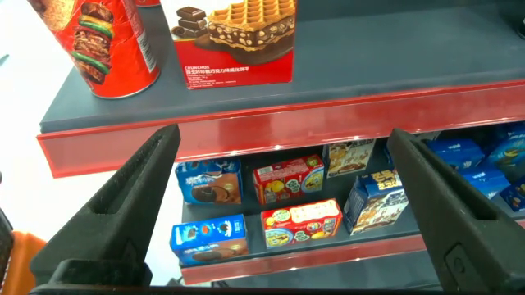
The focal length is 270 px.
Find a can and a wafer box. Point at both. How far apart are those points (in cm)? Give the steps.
Can: pixel (95, 27), depth: about 19.4 cm
Wafer box: pixel (232, 34), depth: about 20.4 cm
Difference across the image: about 9.9 cm
Depth difference = 20.4 - 19.4 = 1.0 cm
Total distance = sqrt(difference across the image^2 + depth difference^2) = sqrt(9.9^2 + 1.0^2) = 10.0 cm
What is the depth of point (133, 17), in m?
0.208
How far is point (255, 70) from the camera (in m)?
0.229
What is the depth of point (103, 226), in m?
0.075
